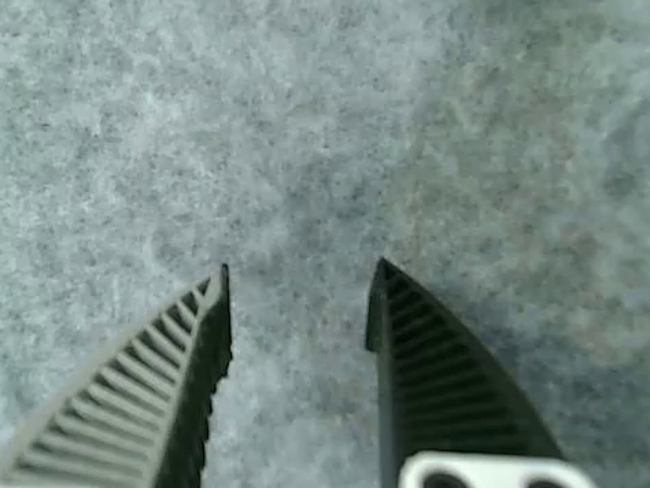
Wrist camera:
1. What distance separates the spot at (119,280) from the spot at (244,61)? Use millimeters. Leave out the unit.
57
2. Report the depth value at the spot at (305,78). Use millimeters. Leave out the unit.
132
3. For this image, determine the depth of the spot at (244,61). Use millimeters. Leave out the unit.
133
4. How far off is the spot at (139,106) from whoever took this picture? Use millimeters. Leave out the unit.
136
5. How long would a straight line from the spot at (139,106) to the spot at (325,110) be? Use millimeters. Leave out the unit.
42
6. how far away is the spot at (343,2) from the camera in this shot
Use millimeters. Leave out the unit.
129
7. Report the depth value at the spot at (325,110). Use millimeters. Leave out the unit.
132
